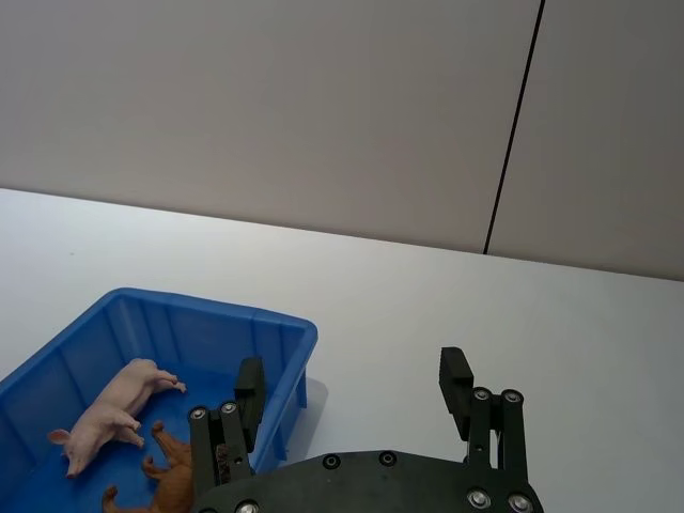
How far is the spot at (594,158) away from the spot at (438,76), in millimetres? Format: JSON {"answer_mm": 191}
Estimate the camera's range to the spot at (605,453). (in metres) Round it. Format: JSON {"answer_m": 0.31}
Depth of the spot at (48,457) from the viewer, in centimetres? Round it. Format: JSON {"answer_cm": 29}
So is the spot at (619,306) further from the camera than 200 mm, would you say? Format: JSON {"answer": true}
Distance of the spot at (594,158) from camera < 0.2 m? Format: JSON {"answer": false}
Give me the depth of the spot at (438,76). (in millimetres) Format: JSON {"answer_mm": 450}
